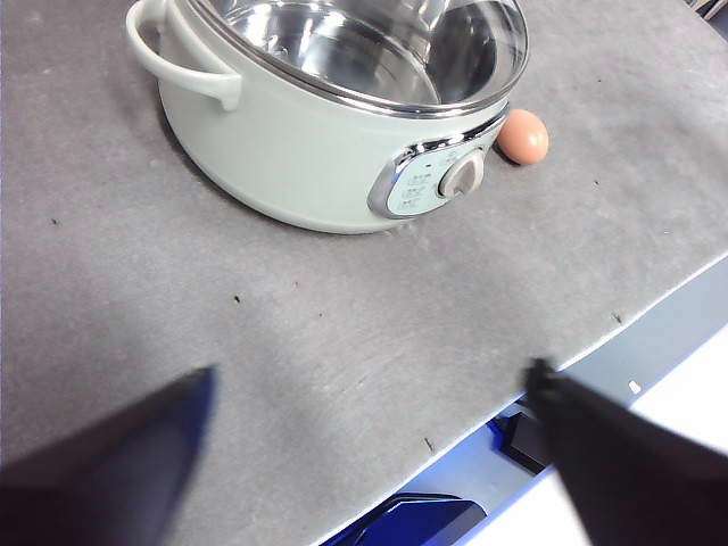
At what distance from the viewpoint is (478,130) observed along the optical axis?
324 millimetres

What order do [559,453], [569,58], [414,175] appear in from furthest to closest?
1. [569,58]
2. [414,175]
3. [559,453]

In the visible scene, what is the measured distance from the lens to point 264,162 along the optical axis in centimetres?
31.5

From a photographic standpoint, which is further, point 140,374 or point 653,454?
point 140,374

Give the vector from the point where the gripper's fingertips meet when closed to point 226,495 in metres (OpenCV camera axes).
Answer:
(-0.081, 0.096, 0.156)

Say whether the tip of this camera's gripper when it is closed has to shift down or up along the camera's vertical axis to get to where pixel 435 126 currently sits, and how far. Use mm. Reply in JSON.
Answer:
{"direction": "up", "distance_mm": 112}

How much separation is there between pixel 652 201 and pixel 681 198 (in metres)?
0.05

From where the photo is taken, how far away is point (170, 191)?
370 millimetres

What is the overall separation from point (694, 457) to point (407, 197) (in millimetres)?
271

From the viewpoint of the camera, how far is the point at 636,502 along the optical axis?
0.09 meters

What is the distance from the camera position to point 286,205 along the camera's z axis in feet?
1.12

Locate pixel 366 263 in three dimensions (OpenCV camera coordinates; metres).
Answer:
(-0.004, -0.008, 0.394)

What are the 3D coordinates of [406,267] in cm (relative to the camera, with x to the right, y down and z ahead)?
(2.7, -0.4, 40.4)

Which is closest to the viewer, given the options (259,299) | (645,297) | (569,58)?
(259,299)

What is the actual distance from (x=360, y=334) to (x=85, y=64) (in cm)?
29.8

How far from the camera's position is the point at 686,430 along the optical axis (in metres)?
0.44

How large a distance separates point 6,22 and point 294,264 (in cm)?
29.6

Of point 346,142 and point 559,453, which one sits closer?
point 559,453

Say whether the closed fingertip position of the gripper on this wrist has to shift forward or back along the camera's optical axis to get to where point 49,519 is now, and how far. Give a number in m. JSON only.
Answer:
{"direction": "back", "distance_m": 0.060}

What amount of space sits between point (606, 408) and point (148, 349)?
27.8 cm

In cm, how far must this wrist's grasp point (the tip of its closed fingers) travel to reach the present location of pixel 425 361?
24.2

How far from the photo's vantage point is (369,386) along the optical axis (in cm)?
34.6

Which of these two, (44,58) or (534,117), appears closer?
(44,58)

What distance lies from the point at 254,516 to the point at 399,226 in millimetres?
236

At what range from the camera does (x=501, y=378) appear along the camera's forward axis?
1.254ft

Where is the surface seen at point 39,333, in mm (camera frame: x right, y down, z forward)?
(-191, 35, 297)

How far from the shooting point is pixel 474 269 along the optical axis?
42.6 centimetres
